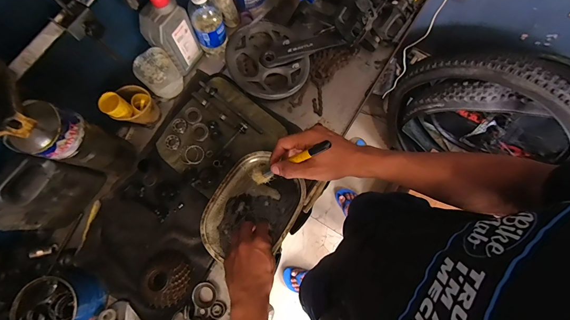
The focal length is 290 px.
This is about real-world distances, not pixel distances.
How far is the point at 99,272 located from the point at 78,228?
0.116m

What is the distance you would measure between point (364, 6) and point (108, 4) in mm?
442

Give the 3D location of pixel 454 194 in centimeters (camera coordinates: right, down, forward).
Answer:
(23.7, 4.8, 41.1)

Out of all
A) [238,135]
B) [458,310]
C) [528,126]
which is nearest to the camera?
[458,310]

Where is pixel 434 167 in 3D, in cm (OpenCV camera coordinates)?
(20.8, 1.1, 40.9)

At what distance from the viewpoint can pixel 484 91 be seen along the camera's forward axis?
0.974 m

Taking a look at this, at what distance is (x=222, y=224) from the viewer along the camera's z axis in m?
0.557

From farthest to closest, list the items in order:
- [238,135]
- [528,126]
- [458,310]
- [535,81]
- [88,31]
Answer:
1. [528,126]
2. [535,81]
3. [238,135]
4. [88,31]
5. [458,310]

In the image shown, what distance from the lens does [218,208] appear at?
561 mm

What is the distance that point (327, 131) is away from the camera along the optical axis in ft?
1.481

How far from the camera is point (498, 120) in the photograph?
118.8 centimetres

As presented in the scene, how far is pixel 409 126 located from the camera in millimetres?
1361

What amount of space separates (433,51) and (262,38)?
85.7cm

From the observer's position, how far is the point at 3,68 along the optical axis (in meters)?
0.323

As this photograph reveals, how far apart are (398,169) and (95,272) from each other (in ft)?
1.856

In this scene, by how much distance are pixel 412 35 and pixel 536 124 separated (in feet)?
2.076

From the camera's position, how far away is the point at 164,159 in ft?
1.999

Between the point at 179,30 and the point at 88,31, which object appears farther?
the point at 179,30

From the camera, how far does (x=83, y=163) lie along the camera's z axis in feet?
1.598

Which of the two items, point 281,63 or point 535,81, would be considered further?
point 535,81

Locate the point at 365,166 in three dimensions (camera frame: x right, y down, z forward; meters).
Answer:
(0.116, 0.010, 0.426)

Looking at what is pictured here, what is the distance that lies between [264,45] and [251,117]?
0.173 m
